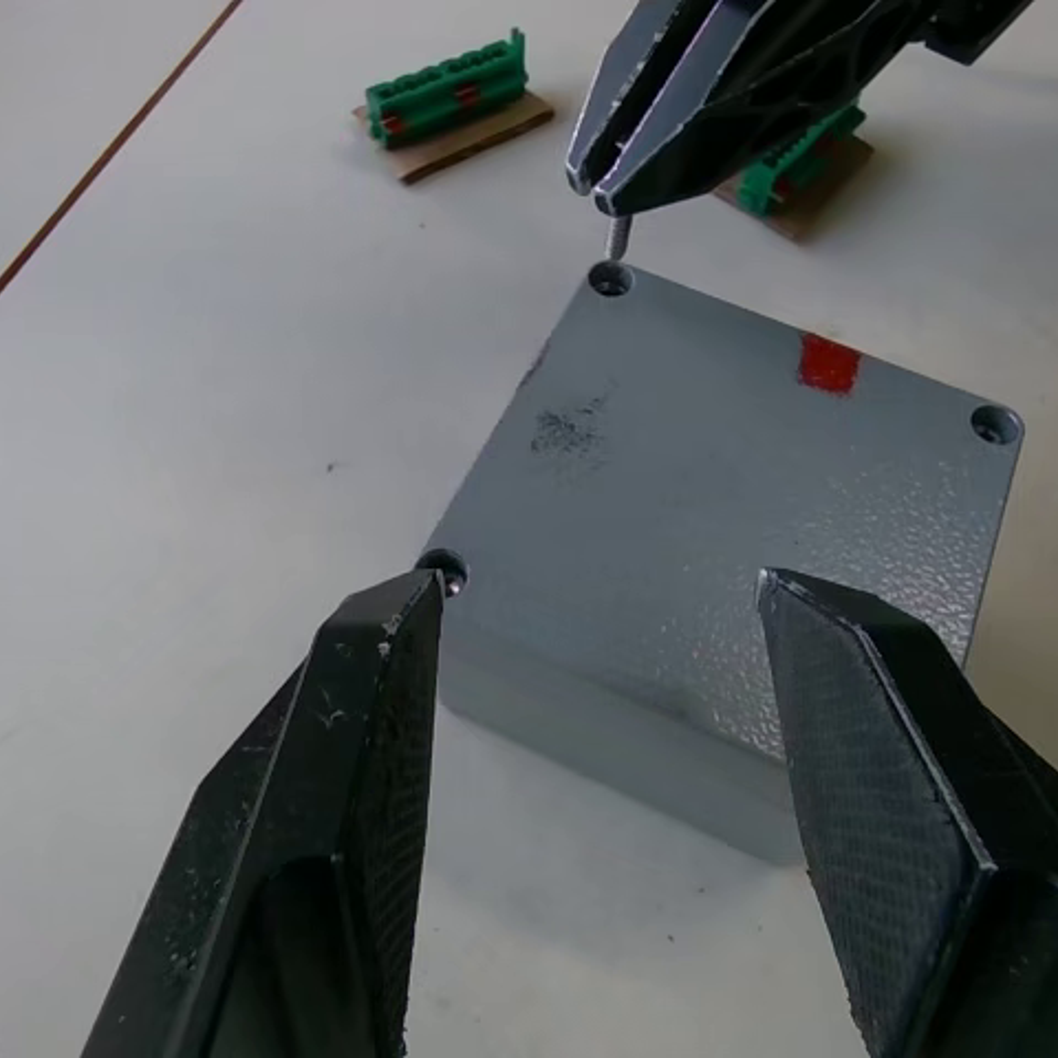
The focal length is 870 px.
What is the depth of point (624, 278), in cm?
14.8
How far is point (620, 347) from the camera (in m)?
0.143
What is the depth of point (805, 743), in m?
0.087
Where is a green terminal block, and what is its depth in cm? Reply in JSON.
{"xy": [430, 100], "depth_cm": 23.2}
